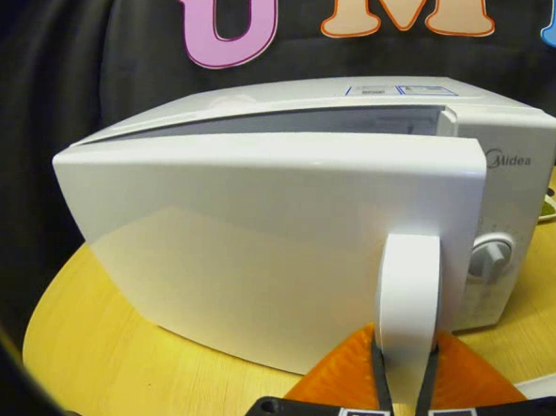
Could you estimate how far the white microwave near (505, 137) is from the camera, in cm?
12.8 centimetres
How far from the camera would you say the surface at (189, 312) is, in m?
0.230 metres
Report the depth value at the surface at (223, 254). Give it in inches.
6.5 inches
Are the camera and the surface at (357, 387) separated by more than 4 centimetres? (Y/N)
Y
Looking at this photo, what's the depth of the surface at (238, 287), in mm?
178 millimetres
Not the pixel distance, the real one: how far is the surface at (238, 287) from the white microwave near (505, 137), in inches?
7.4 inches
